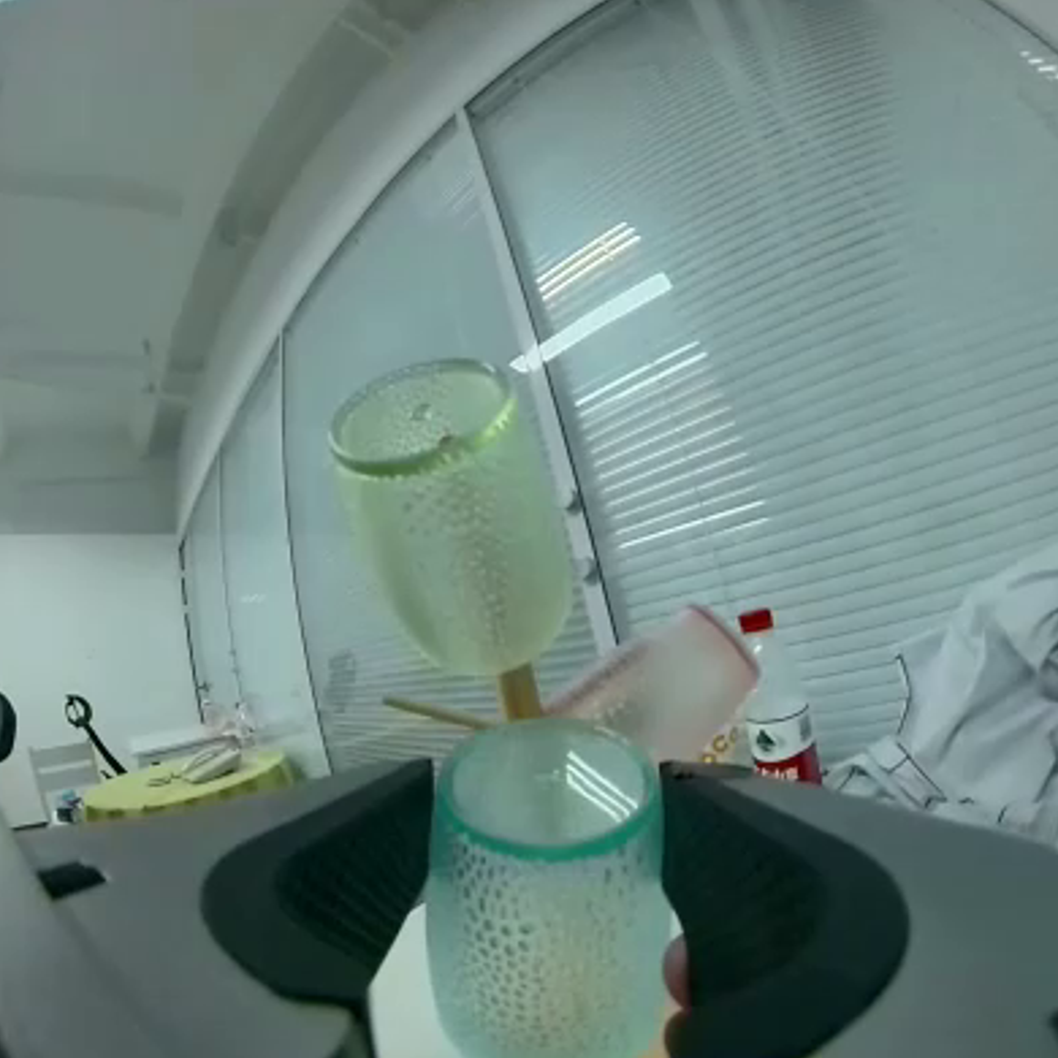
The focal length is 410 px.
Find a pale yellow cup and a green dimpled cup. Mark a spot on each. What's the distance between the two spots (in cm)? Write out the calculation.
Pale yellow cup: at (457, 516), depth ≈ 10.5 cm
Green dimpled cup: at (541, 937), depth ≈ 7.1 cm
Difference across the image ≈ 9.6 cm
Depth difference = 10.5 − 7.1 = 3.4 cm
Straight-line distance = √(difference across the image² + depth difference²) = √(9.6² + 3.4²) = 10.2 cm
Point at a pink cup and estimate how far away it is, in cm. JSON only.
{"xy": [660, 671], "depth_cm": 19.1}
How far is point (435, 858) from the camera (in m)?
0.083
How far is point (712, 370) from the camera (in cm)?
49.3
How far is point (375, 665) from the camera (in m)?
0.952
